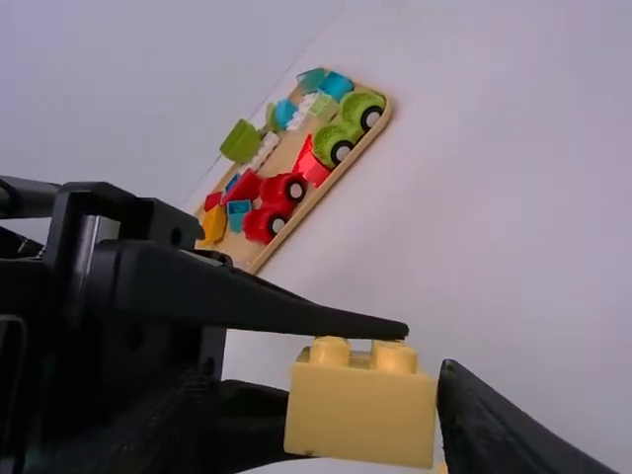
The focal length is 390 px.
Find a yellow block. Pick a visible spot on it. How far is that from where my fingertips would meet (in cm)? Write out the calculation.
Where the fingertips would meet: at (320, 383), depth ≈ 9.5 cm
Yellow block: at (213, 222), depth ≈ 57.6 cm
Forward = object depth - fingertip depth = 57.6 - 9.5 = 48.1 cm
Right of the fingertips ≈ -15.4 cm
Down from the fingertips ≈ -6.3 cm
Distance = √(forward² + right² + down²) = √(48.1² + (-15.4)² + (-6.3)²) = 50.9 cm
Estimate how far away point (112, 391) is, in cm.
10.2
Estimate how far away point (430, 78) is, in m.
0.411
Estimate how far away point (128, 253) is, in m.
0.101
